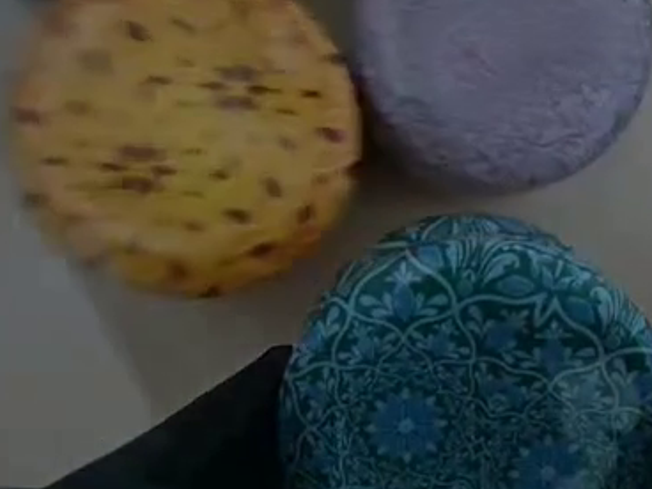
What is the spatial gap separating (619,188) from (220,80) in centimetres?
11.3

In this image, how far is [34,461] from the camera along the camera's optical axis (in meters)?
0.189

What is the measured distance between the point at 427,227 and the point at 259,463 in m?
0.039

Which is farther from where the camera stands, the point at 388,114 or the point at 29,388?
the point at 29,388

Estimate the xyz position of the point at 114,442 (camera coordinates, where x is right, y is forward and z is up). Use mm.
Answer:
(-66, 189, -62)

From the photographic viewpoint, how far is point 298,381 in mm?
77

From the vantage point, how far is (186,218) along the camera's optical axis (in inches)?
4.32

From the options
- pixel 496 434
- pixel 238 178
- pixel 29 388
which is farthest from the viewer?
pixel 29 388

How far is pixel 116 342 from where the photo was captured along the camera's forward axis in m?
0.189

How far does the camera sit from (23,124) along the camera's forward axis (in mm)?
109

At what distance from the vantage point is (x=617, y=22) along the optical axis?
0.114 meters

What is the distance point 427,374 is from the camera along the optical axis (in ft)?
0.241

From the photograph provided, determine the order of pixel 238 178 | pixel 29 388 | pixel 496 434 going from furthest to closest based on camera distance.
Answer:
pixel 29 388 → pixel 238 178 → pixel 496 434

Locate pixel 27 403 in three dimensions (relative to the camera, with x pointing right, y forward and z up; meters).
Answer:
(-0.090, 0.188, -0.049)

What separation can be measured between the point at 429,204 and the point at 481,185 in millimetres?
48

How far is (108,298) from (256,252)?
95mm

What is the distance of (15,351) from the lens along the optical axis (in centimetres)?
18.8

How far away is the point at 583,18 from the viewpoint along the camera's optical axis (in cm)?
11.3

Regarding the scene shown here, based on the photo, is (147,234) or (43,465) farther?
(43,465)

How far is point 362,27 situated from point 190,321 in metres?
0.112

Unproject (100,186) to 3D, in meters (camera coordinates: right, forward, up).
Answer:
(-0.040, 0.111, 0.010)

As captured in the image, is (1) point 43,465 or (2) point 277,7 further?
(1) point 43,465

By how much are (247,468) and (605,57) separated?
0.104 m
